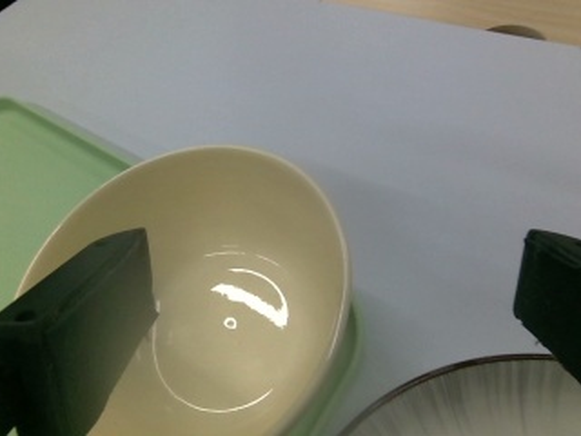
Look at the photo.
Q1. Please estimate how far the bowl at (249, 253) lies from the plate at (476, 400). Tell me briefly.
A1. 0.116 m

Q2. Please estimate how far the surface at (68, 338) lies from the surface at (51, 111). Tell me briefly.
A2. 0.328 m

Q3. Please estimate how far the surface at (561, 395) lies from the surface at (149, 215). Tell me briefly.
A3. 0.172 m

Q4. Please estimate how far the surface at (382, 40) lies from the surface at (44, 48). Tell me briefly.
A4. 0.330 m

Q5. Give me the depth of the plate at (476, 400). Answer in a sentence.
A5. I'd estimate 0.134 m.

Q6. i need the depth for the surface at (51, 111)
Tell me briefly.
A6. Roughly 0.326 m from the viewpoint.

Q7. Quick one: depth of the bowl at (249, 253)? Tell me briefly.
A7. Approximately 0.199 m.

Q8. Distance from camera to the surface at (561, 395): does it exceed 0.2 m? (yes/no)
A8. No

